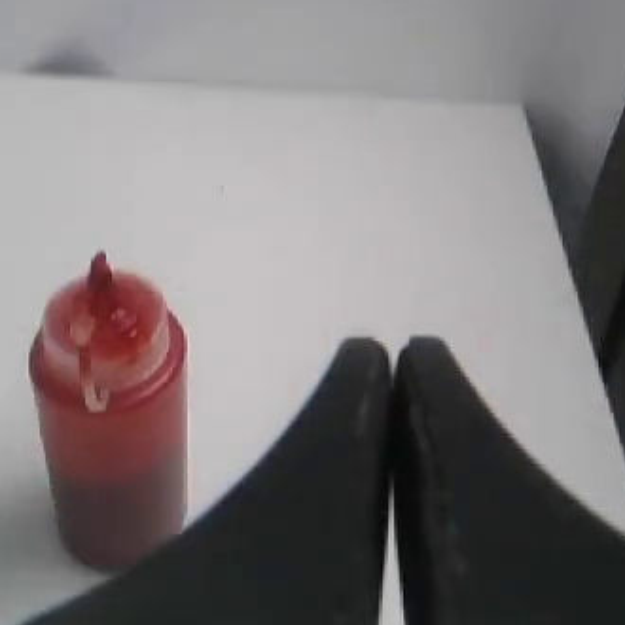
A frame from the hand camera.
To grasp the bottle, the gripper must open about 7 cm.
